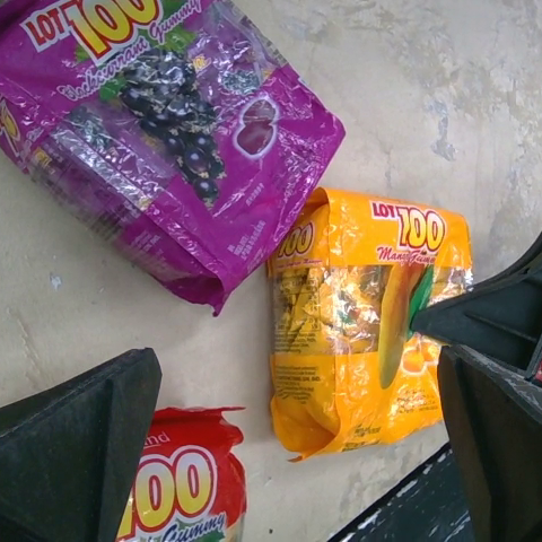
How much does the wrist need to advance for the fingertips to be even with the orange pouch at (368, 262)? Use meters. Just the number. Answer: 0.122
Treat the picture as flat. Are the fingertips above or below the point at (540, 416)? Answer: Above
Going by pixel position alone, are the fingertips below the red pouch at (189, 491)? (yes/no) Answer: No
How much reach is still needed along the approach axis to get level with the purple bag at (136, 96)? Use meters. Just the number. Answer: 0.141
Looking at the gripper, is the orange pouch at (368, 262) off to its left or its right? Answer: right
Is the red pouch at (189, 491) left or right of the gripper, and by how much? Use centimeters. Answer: left 5.1
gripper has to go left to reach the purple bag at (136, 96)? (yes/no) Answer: Yes
